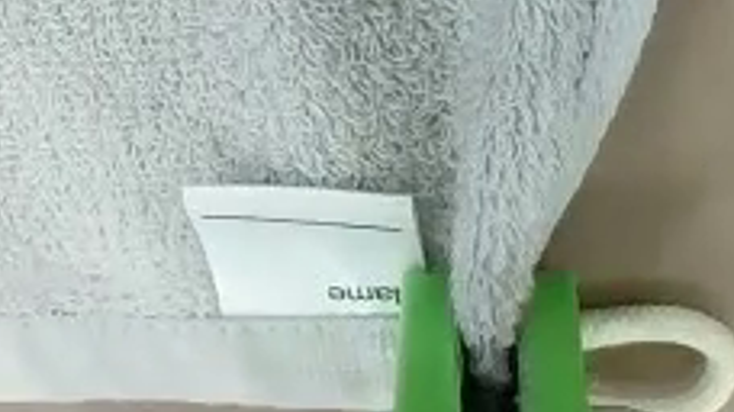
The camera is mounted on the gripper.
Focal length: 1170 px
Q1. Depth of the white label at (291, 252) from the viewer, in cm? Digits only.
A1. 16.0

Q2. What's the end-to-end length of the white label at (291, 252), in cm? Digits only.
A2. 3.1

